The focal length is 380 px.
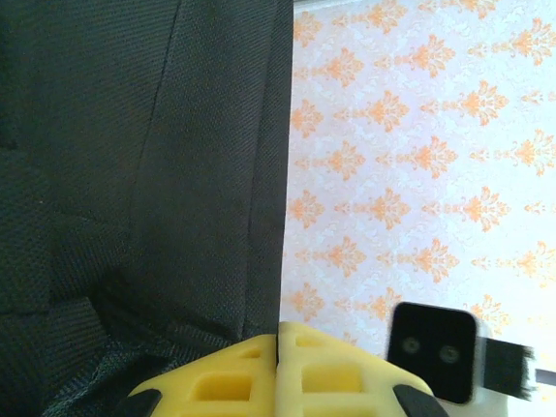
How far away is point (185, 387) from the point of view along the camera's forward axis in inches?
2.57

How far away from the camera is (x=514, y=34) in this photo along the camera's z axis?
49.0cm

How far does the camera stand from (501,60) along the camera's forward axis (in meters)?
0.496

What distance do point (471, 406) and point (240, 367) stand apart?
0.147 m

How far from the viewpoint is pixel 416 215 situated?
530 millimetres

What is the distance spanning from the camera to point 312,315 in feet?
1.897

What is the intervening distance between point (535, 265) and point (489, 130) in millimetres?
182

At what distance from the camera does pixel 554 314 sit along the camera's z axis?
0.471 m

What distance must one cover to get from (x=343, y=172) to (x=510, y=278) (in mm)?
258

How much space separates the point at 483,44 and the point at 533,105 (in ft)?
0.341

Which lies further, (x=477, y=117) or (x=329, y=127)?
(x=329, y=127)

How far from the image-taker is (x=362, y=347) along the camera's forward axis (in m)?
0.551

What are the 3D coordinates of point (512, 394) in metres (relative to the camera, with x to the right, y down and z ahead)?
(0.101, 0.080, 0.165)

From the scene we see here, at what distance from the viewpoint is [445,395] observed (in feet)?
0.578

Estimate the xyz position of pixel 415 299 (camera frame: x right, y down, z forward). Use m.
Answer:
(0.189, 0.126, 0.528)

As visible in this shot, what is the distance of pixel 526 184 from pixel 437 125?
0.134 m

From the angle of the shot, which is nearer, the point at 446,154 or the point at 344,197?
the point at 446,154

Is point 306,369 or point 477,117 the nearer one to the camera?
point 306,369

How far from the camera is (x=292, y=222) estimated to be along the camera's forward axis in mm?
592

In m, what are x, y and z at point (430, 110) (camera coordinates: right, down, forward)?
(0.211, -0.135, 0.526)
